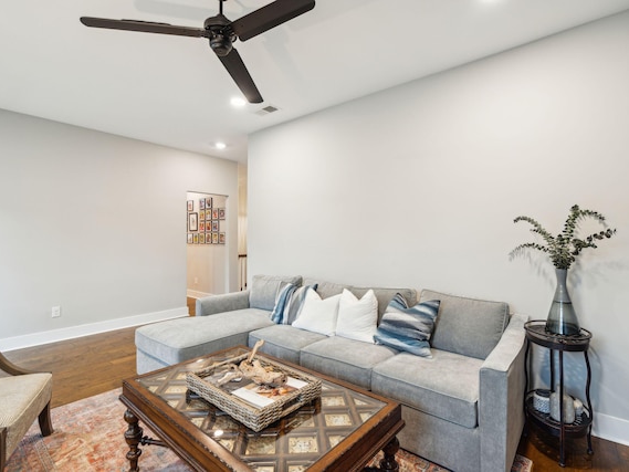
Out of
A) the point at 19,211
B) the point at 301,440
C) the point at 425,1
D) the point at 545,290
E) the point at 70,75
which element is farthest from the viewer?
the point at 19,211

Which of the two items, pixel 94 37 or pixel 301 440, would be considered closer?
pixel 301 440

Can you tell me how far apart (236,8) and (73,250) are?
3745 mm

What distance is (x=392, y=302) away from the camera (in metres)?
2.63

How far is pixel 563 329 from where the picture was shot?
80.4 inches

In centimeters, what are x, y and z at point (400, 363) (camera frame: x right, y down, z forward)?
(57, 84, 215)

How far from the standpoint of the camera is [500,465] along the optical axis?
1620 mm

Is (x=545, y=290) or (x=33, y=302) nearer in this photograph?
(x=545, y=290)

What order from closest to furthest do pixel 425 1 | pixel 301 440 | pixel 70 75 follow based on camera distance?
pixel 301 440 < pixel 425 1 < pixel 70 75

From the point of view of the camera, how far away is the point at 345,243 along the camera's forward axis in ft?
11.4

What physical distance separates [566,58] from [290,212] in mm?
2848

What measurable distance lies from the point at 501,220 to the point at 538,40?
1340mm

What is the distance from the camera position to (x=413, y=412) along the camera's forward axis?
1911mm

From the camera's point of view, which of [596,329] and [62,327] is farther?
[62,327]

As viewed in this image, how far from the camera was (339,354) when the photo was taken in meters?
2.32

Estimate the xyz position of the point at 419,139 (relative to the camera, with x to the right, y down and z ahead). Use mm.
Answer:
(952, -875, 2972)

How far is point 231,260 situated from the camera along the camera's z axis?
6224mm

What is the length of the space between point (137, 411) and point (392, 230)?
242cm

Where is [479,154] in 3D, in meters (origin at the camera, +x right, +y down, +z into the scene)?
(1.33, -0.66, 2.66)

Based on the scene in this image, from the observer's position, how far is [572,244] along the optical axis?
2.26 meters

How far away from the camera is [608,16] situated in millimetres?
2192

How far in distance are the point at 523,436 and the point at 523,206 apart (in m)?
1.60

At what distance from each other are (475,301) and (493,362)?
855 millimetres
